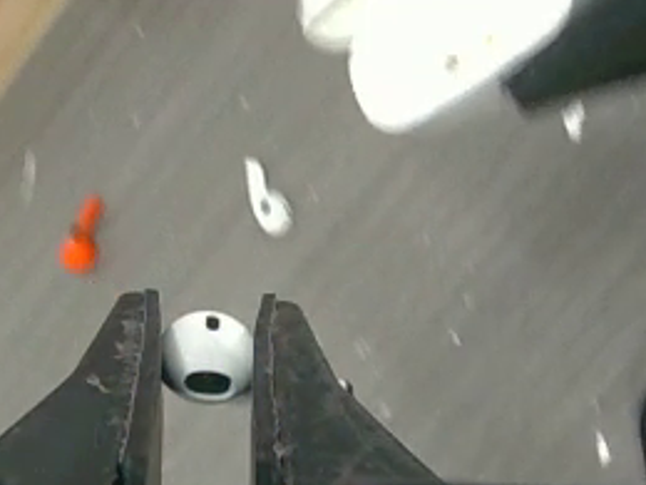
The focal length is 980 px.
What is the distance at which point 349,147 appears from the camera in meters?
0.371

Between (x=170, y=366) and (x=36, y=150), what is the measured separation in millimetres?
327

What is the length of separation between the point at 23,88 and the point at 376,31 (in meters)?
0.300

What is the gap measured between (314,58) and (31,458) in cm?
31.8

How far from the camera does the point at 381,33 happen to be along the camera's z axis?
0.194 m

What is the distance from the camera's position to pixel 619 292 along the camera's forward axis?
1.048 ft

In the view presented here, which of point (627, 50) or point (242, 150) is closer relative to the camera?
point (627, 50)

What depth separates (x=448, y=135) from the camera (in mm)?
356

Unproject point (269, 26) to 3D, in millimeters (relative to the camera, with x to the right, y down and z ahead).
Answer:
(-22, -89, 399)

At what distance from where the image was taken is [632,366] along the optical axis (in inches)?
12.33

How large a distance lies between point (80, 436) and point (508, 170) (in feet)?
0.894

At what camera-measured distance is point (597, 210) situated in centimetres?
32.8

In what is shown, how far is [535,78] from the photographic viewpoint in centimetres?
18.3

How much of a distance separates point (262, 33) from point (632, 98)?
0.149 m

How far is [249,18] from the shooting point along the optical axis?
15.91 inches

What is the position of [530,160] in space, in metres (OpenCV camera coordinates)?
(0.070, -0.028, 0.341)

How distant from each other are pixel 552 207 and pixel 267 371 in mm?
239

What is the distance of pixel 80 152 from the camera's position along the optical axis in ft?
1.400

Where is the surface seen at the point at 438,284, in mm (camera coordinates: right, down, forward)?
(39, 14, 345)

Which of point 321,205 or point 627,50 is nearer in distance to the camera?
point 627,50
